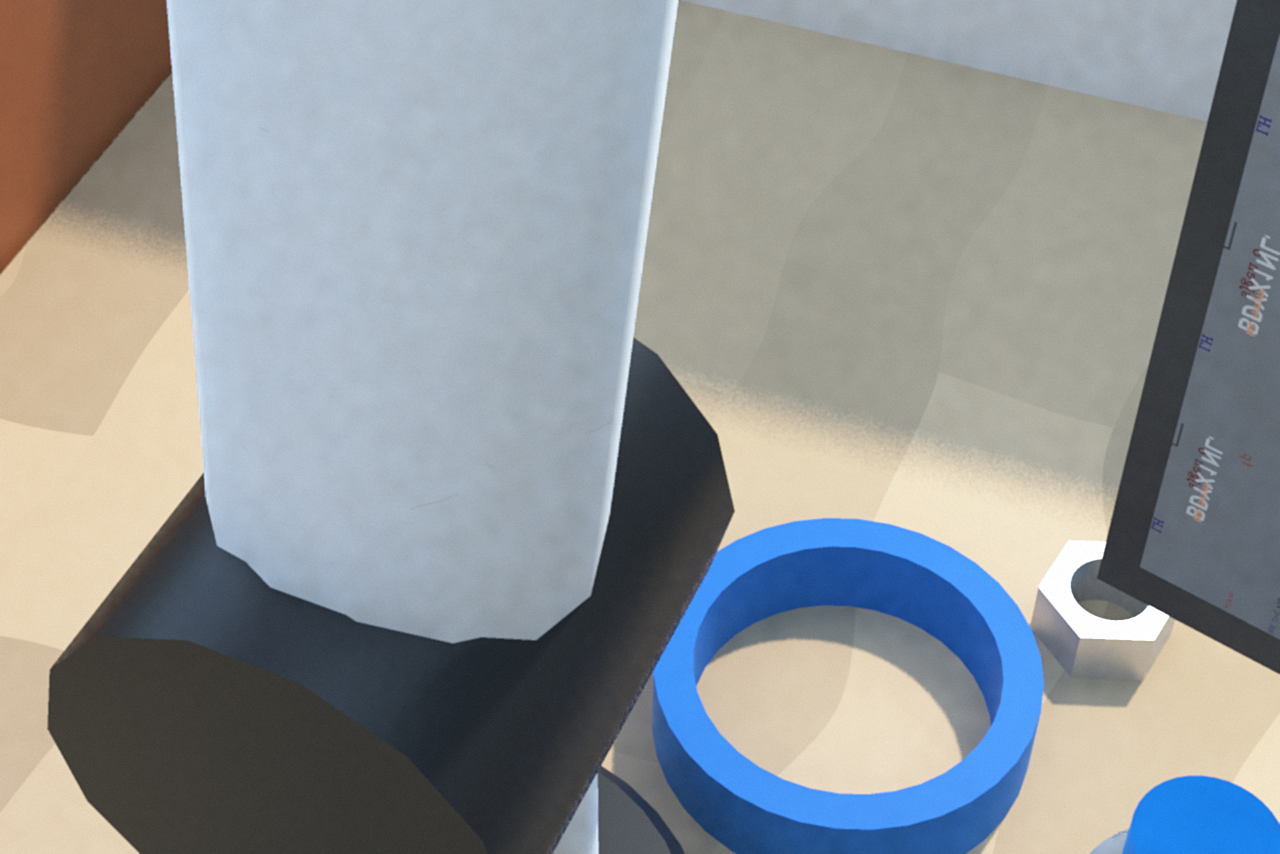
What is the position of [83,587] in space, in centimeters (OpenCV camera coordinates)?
(-14.8, 4.3, 60.0)

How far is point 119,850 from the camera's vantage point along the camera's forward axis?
54.4cm

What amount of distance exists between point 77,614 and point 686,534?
0.24m

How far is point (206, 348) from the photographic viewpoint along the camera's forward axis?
0.33 metres

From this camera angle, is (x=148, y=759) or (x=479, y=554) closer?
(x=479, y=554)

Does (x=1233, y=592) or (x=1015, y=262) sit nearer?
(x=1233, y=592)

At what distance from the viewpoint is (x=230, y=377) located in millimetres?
329

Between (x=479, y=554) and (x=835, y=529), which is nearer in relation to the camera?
(x=479, y=554)

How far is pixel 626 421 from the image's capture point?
397 millimetres

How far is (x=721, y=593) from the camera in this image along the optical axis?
570 mm

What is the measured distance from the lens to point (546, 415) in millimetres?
328

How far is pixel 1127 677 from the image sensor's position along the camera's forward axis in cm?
58.0

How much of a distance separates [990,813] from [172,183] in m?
0.34

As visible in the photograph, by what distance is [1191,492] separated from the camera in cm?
46.9

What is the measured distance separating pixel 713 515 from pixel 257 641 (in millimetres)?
101

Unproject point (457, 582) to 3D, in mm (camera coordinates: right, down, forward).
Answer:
(-28, 24, 347)

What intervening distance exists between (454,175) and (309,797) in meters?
0.13

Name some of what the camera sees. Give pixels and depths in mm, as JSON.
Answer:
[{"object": "nut", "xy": [1087, 633], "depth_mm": 570}]
